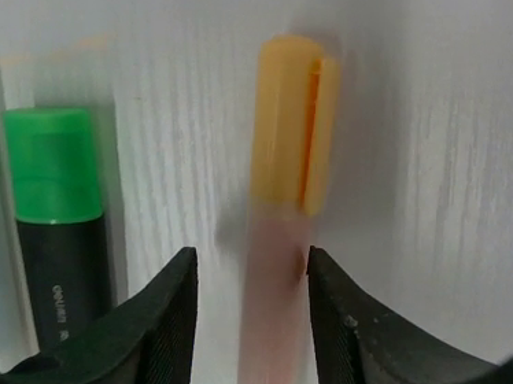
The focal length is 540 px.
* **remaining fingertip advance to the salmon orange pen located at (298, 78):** 1.0 in.
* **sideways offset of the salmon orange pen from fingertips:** Right by 0.5 in.
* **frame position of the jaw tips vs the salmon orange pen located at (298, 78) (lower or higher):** Lower.
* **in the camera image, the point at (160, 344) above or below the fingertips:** Below.
